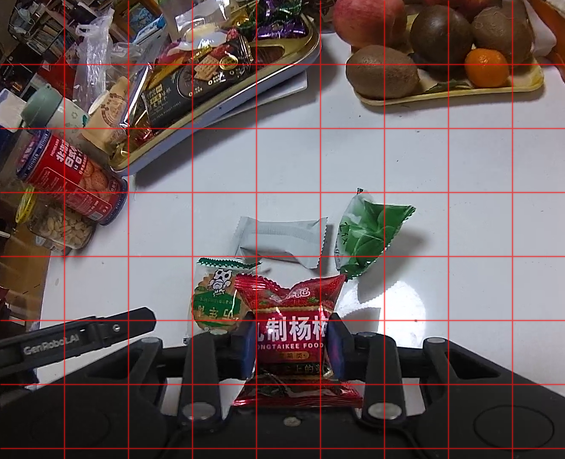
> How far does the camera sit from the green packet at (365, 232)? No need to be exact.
20 cm
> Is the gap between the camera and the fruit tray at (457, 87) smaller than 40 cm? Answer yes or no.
yes
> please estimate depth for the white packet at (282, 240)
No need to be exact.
23 cm
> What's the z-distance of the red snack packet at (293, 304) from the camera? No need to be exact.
13 cm
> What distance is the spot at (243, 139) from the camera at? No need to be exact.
34 cm
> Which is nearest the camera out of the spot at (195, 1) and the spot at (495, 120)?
the spot at (495, 120)
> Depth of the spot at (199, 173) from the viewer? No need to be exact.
35 cm
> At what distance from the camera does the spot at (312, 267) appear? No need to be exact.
22 cm
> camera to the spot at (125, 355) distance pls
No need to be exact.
8 cm
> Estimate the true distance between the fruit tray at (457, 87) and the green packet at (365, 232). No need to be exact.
17 cm
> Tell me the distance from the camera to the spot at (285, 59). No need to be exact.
28 cm
